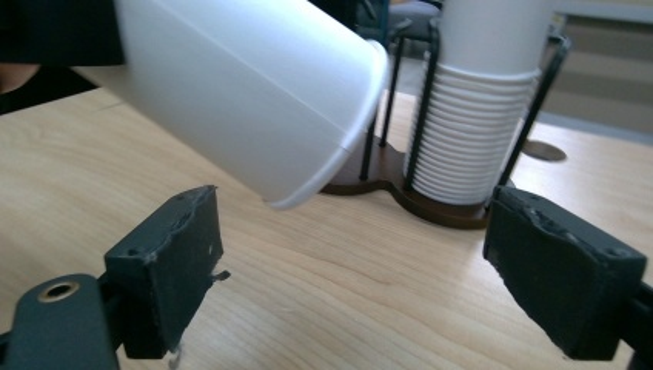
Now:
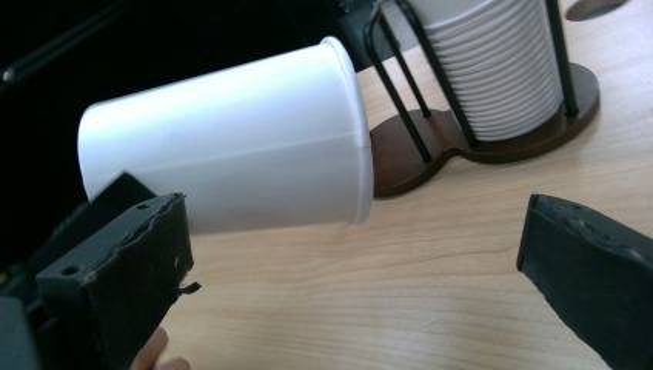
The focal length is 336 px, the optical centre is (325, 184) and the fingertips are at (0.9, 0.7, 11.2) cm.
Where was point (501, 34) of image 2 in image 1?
[486, 111]
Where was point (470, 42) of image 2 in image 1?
[462, 100]
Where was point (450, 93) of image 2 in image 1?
[419, 133]
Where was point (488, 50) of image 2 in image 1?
[470, 116]
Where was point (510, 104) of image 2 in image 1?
[454, 172]
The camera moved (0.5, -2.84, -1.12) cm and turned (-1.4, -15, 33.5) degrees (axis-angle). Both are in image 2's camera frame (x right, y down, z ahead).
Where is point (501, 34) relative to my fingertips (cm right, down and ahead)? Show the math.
Same point in image 1: (486, 111)
Lens distortion: small
With the camera's turn undone = (486, 111) rotated by (1.4, 15, -33.5) degrees = (522, -27)
Shift in y = -27 - 34 = -61 px
Pixels from centre = -27 - 184 = -211 px
Depth = (focal length · move down - pixels from centre · move ahead) / shift = (336 · (-2.84) - (-211) · (-1.12)) / (-61) = (-954.24 - 236.32) / (-61) = -1190.56 / (-61) = 19.5 cm
Right of the camera = (x - centre x) · depth / focal length = (501 - 325) · 19.5 / 336 = 10.2 cm
Down from the camera = (y - centre y) · depth / focal length = (34 - 184) · 19.5 / 336 = -8.7 cm
From the fingertips = (right, down, depth) - fingertips = (10.2, -8.7, 19.5) - (0.9, 0.7, 11.2) = (9.3, -9.4, 8.3) cm
Between the fingers? no
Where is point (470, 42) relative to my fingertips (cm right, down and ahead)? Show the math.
Same point in image 1: (462, 100)
Lens distortion: small
With the camera's turn undone = (462, 100) rotated by (1.4, 15, -33.5) degrees = (489, -18)
Shift in y = -18 - 42 = -60 px
Pixels from centre = -18 - 184 = -202 px
Depth = (focal length · move down - pixels from centre · move ahead) / shift = (336 · (-2.84) - (-202) · (-1.12)) / (-60) = (-954.24 - 226.24) / (-60) = -1180.48 / (-60) = 19.7 cm
Right of the camera = (x - centre x) · depth / focal length = (470 - 325) · 19.7 / 336 = 8.5 cm
Down from the camera = (y - centre y) · depth / focal length = (42 - 184) · 19.7 / 336 = -8.3 cm
From the fingertips = (right, down, depth) - fingertips = (8.5, -8.3, 19.7) - (0.9, 0.7, 11.2) = (7.6, -9.0, 8.5) cm
Between the fingers? no
